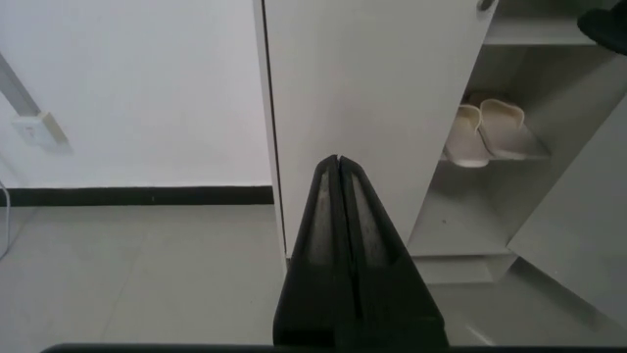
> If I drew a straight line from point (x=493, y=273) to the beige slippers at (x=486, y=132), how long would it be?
35.2 cm
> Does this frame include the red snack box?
No
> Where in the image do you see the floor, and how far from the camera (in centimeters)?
(x=147, y=275), 75.1 cm
